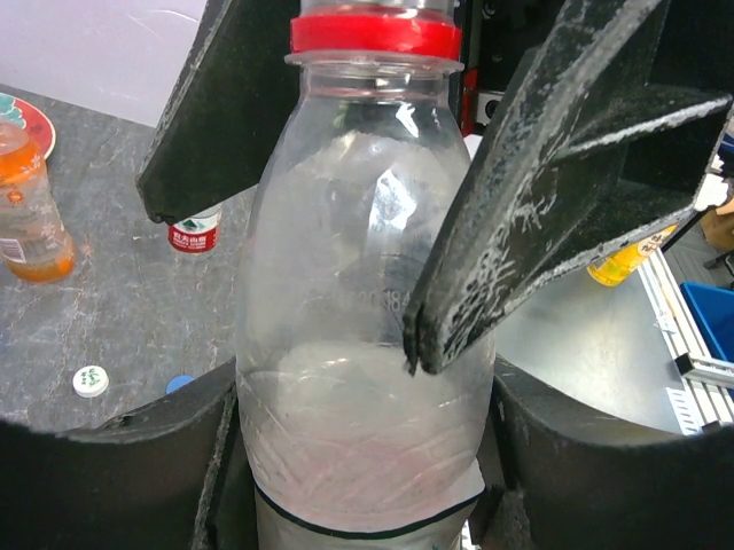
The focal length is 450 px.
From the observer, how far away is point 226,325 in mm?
538

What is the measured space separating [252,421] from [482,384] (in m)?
0.045

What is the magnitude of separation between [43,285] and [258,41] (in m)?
0.527

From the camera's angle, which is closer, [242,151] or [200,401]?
[200,401]

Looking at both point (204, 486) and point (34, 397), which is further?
point (34, 397)

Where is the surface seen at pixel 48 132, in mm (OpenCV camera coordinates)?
(-450, -200, 614)

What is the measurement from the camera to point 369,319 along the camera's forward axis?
0.253 ft

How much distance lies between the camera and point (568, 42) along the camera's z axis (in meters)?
0.063

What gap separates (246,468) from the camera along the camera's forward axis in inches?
3.69

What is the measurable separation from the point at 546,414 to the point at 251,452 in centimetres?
5.6

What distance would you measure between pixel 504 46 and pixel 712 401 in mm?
780

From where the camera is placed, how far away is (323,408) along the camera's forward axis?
78mm

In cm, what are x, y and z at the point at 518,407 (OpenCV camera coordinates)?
(2.6, 2.4, 8.1)

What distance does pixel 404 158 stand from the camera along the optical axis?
78mm

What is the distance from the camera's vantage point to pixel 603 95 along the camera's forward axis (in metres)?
0.073

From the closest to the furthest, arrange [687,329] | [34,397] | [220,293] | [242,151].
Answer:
[242,151] < [34,397] < [220,293] < [687,329]

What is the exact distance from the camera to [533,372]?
2.034ft

